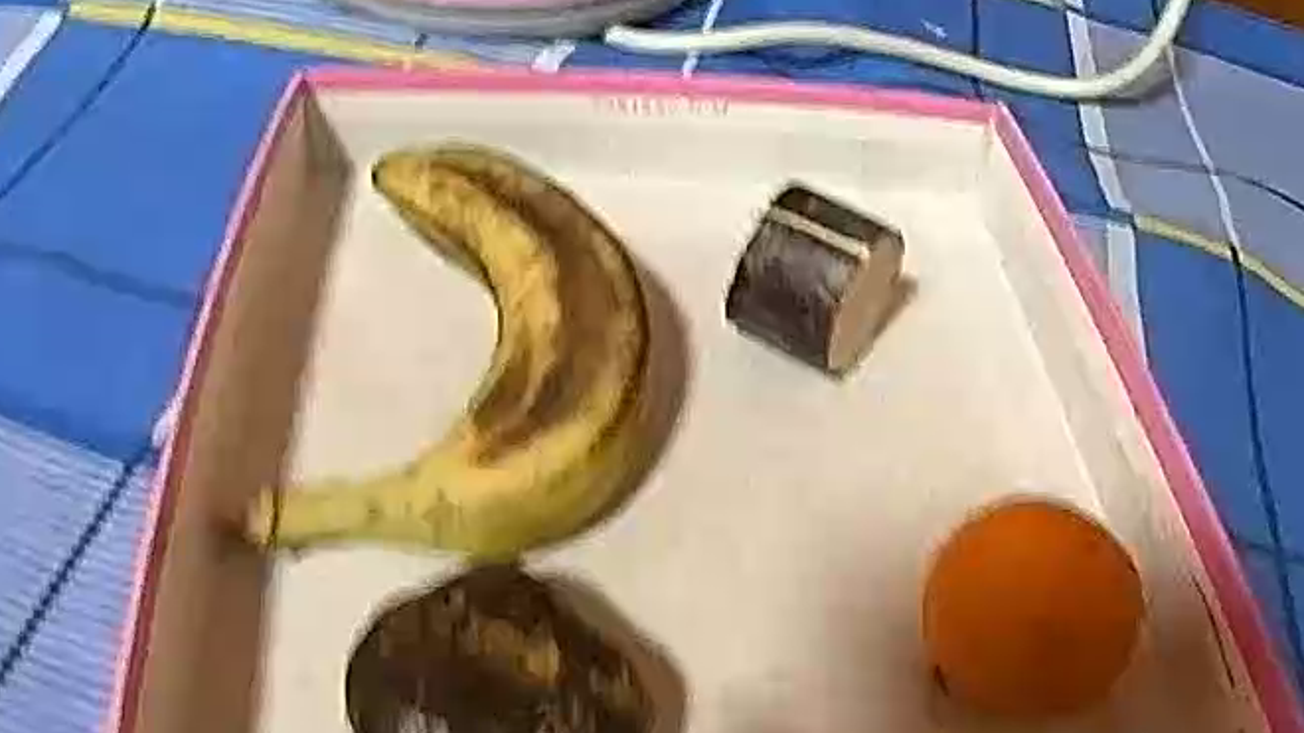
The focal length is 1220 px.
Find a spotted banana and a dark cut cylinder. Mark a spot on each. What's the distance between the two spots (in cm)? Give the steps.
Spotted banana: pixel (510, 372), depth ~ 22.6 cm
Dark cut cylinder: pixel (815, 303), depth ~ 25.0 cm
Gap across the image ~ 6.0 cm
Depth gap = 25.0 - 22.6 = 2.4 cm
Straight-line distance = sqrt(gap across the image**2 + depth gap**2) = sqrt(6.0**2 + 2.4**2) = 6.5 cm
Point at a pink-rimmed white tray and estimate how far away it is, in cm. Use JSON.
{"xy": [1123, 378], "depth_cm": 25.3}
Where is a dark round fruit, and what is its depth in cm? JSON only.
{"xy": [510, 682], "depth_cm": 17.5}
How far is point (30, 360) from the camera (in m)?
0.236
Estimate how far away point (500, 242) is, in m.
0.248
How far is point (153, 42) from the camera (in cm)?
32.3
